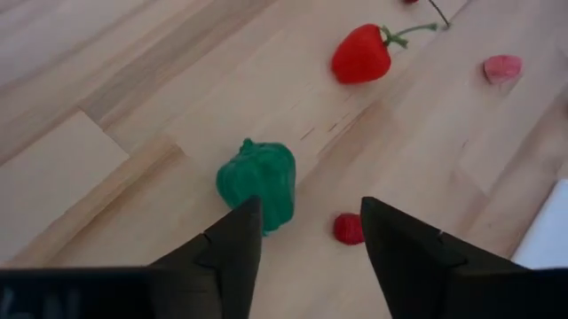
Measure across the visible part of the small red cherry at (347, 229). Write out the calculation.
True span ~ 2.4 cm
Opposite edges: (344, 212), (350, 245)
Apparent span = sqrt((350 - 344)**2 + (245 - 212)**2) = 34 px
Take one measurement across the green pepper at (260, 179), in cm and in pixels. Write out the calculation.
True span ~ 4.8 cm
Opposite edges: (234, 156), (293, 207)
Apparent span = sqrt((293 - 234)**2 + (207 - 156)**2) = 78 px
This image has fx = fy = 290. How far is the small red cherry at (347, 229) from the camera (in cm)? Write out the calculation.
Depth = focal length * true span / apparent span = 290 * 2.4 / 34 = 20.5 cm
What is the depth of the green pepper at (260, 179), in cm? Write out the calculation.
Depth = focal length * true span / apparent span = 290 * 4.8 / 78 = 17.8 cm
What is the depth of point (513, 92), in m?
0.28
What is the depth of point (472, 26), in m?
0.28
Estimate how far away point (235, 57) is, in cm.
20.7
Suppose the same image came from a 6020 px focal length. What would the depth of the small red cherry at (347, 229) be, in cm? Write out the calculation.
Depth = focal length * true span / apparent span = 6020 * 2.4 / 34 = 424.9 cm
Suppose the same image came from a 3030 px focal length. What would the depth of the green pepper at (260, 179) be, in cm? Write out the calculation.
Depth = focal length * true span / apparent span = 3030 * 4.8 / 78 = 186.5 cm
